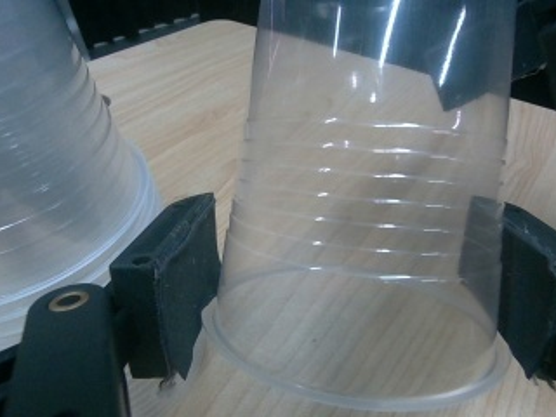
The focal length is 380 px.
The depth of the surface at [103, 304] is 7 centimetres.
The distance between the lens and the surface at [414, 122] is 7 centimetres.
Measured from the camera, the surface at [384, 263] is 7 centimetres away.
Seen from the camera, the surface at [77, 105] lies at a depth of 9 centimetres.
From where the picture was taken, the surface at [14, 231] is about 8 centimetres away.
